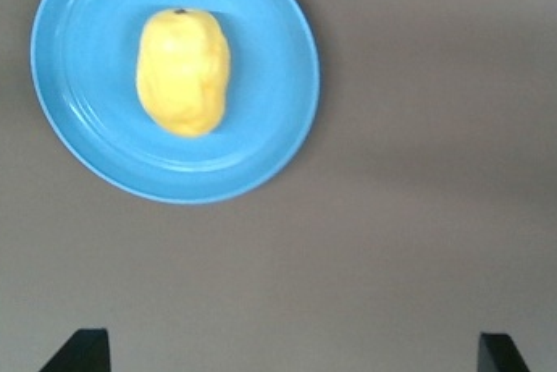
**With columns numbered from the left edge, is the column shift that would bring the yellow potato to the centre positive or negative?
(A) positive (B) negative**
A

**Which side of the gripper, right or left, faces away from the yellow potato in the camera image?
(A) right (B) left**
A

